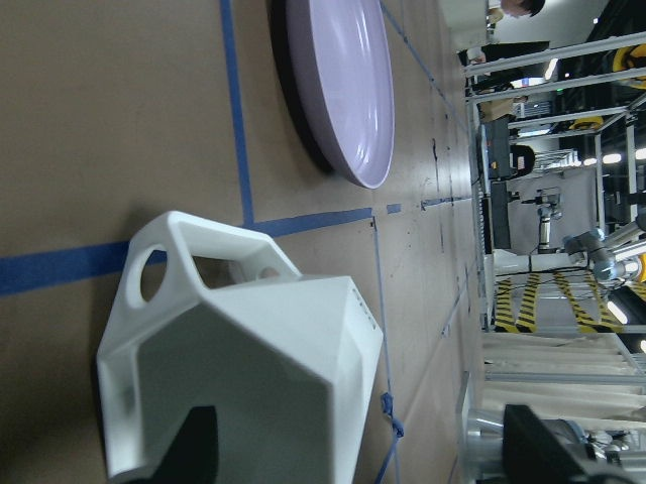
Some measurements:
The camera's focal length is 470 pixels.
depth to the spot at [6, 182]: 12.4 cm.
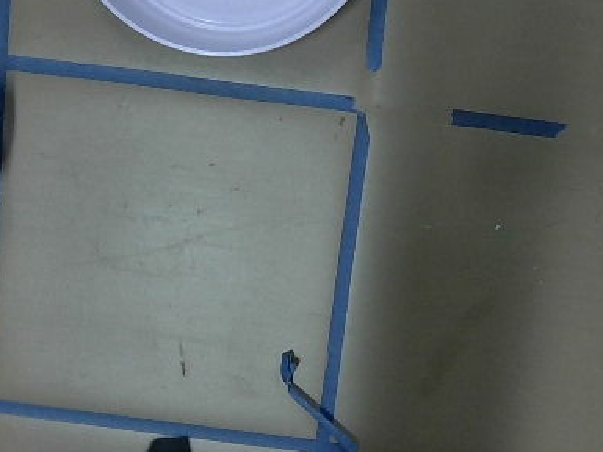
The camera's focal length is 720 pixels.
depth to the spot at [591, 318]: 47.9 cm.
